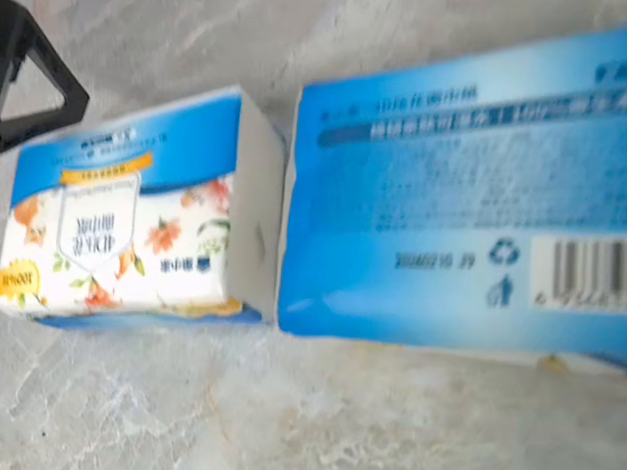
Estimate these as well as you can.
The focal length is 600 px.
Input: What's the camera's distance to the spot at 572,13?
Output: Its depth is about 12.2 inches.
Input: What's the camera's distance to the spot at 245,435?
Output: Its depth is about 11.3 inches.
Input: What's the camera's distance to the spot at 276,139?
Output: Its depth is about 11.6 inches.
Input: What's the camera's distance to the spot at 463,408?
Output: Its depth is about 10.5 inches.
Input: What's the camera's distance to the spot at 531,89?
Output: Its depth is about 9.1 inches.
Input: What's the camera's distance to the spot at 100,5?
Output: Its depth is about 16.5 inches.
